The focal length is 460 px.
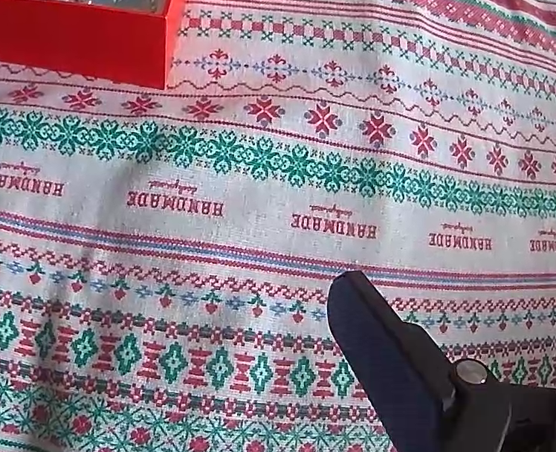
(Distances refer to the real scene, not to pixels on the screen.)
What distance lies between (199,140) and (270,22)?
9.2 centimetres

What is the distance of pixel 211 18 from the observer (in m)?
0.240

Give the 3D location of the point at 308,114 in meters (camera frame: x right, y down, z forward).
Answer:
(0.016, -0.054, 0.225)

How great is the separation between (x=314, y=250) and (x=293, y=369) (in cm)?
5.5

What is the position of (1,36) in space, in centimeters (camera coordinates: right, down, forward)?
(-13.5, -9.3, 18.2)

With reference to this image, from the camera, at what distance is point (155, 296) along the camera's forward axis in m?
0.195

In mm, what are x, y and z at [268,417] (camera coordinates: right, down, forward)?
(1, 82, 187)

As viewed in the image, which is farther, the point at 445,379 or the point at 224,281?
the point at 224,281

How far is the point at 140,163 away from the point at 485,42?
246 mm

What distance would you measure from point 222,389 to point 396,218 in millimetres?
117

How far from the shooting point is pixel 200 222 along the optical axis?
0.670ft

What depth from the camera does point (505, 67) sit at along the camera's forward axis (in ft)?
0.915

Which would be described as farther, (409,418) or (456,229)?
(456,229)

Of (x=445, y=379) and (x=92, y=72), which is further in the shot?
(x=92, y=72)

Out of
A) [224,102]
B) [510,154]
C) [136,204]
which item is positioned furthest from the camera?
[510,154]

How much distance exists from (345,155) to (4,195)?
0.170m

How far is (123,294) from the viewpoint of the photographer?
0.191m

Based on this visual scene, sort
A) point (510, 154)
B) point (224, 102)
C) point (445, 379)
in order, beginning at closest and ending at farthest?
point (445, 379) → point (224, 102) → point (510, 154)

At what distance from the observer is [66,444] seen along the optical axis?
0.156 m

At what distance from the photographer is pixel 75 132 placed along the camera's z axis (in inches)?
7.85

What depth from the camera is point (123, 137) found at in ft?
0.668

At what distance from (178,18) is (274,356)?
173mm

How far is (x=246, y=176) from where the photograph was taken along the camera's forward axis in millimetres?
215
